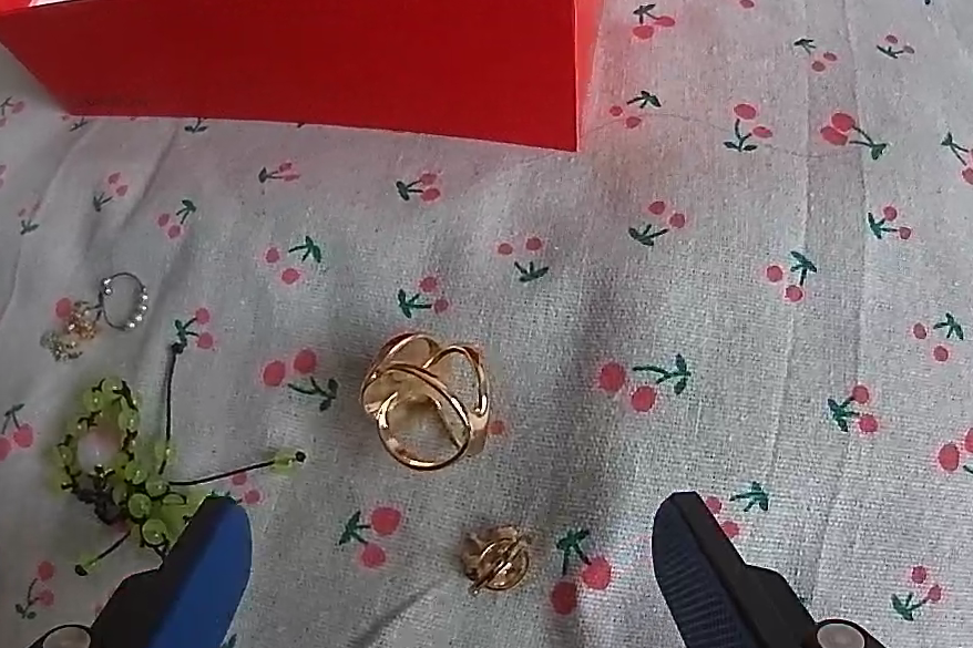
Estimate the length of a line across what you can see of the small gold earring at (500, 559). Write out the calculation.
Real size ≈ 1.4 cm
Edge pixels: (461, 566), (531, 554)
Size in pixels = √((531 - 461)² + (566 - 554)²) = 71 px
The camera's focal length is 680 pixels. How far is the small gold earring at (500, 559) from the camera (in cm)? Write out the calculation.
Distance = focal length × real size / size in pixels = 680 × 1.4 / 71 = 13.4 cm
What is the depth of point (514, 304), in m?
0.152
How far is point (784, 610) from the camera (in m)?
0.077
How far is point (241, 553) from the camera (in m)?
0.108
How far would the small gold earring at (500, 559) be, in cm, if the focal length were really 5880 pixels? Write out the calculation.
Distance = focal length × real size / size in pixels = 5880 × 1.4 / 71 = 115.9 cm
